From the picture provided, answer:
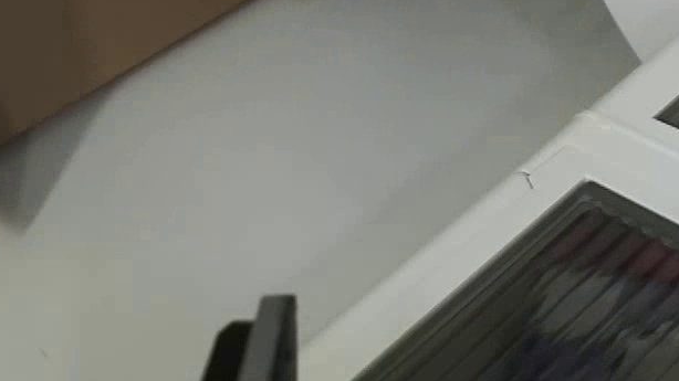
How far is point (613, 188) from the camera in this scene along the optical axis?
414mm

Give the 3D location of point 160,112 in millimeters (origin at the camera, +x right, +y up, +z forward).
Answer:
(-229, 100, 1057)

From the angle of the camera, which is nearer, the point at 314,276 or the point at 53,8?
the point at 314,276

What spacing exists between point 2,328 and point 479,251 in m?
0.593

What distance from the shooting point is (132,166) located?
986 millimetres

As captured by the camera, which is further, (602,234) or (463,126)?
(463,126)

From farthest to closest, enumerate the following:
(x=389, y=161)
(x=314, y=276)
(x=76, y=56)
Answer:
(x=76, y=56) > (x=389, y=161) > (x=314, y=276)

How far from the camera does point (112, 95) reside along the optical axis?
109.8 cm

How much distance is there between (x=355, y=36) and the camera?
3.680ft

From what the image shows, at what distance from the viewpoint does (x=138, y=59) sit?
1.117 meters

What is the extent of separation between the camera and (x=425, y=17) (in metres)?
1.132

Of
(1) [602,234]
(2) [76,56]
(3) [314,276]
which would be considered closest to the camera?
(1) [602,234]

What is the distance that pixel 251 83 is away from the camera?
1.079m

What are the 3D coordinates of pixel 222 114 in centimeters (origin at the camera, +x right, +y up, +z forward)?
(-14.7, 9.6, 104.0)

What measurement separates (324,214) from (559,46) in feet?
1.291

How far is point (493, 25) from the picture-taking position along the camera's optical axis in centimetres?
109.0

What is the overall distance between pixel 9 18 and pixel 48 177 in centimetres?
19.2

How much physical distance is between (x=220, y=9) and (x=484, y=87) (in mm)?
411

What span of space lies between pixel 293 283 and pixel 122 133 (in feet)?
1.171

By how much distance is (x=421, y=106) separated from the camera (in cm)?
99.6

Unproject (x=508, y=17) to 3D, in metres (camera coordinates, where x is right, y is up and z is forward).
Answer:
(0.227, 0.233, 1.101)

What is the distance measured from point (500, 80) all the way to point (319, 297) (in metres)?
0.390

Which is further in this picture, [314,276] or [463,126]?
[463,126]
